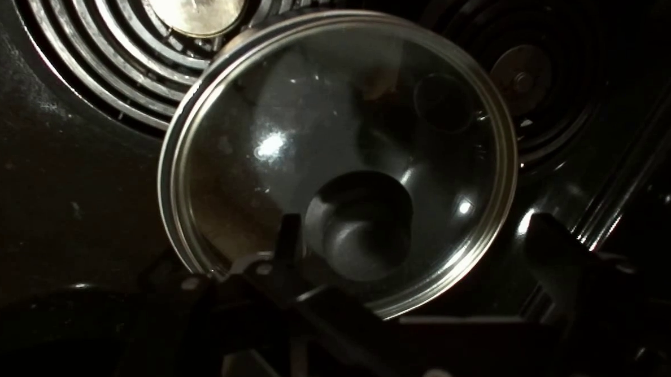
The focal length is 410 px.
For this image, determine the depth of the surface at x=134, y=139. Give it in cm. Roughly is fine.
About 29cm.
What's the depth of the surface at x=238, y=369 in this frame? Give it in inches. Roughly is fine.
Approximately 16in.
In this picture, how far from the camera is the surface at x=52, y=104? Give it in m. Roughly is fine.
0.27m, roughly.
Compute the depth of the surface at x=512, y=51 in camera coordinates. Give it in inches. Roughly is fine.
12in or so.
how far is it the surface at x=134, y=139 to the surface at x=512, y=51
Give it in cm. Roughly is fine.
Approximately 28cm.
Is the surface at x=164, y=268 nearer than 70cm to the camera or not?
Yes
